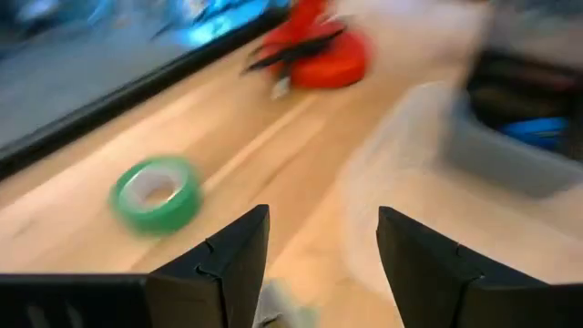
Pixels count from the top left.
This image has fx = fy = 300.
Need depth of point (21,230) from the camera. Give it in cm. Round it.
23 cm
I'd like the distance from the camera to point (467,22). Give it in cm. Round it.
50 cm
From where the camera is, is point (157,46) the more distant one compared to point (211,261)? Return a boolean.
true
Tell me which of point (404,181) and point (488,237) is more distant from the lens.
point (404,181)
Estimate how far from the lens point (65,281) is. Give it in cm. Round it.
4 cm
